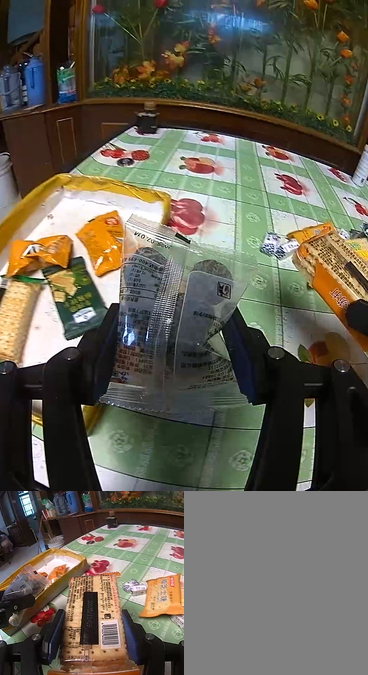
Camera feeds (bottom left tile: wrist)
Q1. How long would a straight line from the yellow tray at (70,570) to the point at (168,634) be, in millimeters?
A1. approx 263 millimeters

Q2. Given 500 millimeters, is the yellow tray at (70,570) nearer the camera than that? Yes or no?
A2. Yes.

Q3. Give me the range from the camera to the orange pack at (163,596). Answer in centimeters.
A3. Maybe 20.3 centimeters.

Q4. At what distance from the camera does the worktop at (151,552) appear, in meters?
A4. Roughly 0.380 meters.

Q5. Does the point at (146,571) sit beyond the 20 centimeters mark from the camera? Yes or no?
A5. Yes.

